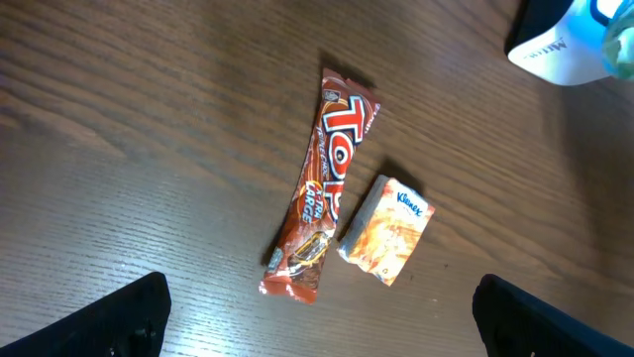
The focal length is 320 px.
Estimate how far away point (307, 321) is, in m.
0.275
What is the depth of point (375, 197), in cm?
25.4
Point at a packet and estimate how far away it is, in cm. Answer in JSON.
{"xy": [349, 108], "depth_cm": 22.3}
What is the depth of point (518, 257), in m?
0.336
